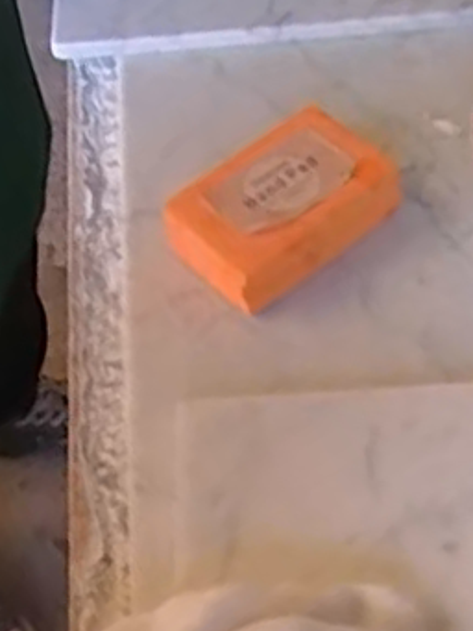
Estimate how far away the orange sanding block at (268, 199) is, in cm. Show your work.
Edge pixels: (195, 273), (373, 143)
Physical size ≈ 9.7 cm
Apparent size = √((373 − 195)² + (273 − 143)²) = 220 px
Focal length ≈ 1090 px
Distance from the camera = focal length × physical size ÷ apparent size = 1090 × 9.7 ÷ 220 = 48.1 cm
